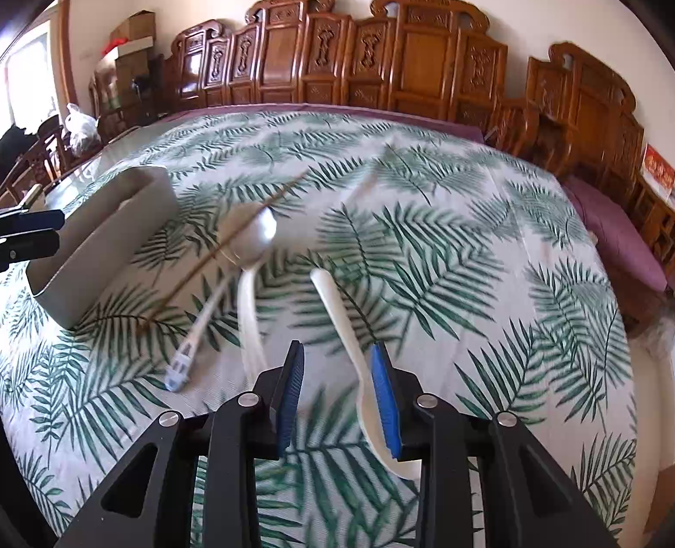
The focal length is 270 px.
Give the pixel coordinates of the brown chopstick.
(204,262)

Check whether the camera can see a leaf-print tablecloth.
yes

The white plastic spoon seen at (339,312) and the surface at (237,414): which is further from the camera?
white plastic spoon seen at (339,312)

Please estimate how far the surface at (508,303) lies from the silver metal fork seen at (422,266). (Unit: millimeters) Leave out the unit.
can't see any silver metal fork

